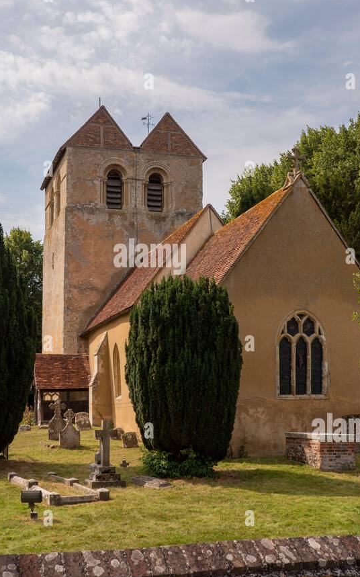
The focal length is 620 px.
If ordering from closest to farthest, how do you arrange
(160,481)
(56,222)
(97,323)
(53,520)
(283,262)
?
(53,520)
(160,481)
(283,262)
(97,323)
(56,222)

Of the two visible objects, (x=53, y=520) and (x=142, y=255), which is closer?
(x=53, y=520)

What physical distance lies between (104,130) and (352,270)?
18281mm

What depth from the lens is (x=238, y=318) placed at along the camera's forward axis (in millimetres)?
17792

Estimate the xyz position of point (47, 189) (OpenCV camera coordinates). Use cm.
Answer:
(-820, -615, 3807)

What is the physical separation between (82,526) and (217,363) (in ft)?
20.2

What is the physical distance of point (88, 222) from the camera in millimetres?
32021

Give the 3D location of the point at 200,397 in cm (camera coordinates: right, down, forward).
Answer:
(47, 253, 1453)

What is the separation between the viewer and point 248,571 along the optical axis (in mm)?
4712

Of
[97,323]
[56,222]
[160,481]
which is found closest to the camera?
[160,481]

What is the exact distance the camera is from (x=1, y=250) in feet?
54.6

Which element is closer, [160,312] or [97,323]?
[160,312]

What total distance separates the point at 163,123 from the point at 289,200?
57.5 feet

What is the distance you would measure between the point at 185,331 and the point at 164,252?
11.0 metres

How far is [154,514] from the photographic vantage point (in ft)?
33.7

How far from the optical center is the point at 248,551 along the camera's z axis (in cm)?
487

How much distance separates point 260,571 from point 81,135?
99.1 feet

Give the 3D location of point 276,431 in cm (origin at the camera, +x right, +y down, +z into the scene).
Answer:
(274, 408, 1788)

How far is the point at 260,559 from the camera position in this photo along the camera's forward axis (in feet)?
15.7

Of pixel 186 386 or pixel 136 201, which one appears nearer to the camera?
pixel 186 386

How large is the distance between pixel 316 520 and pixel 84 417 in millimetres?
17621

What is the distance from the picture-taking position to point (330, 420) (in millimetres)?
18557

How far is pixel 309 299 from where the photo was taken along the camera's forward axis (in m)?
18.7
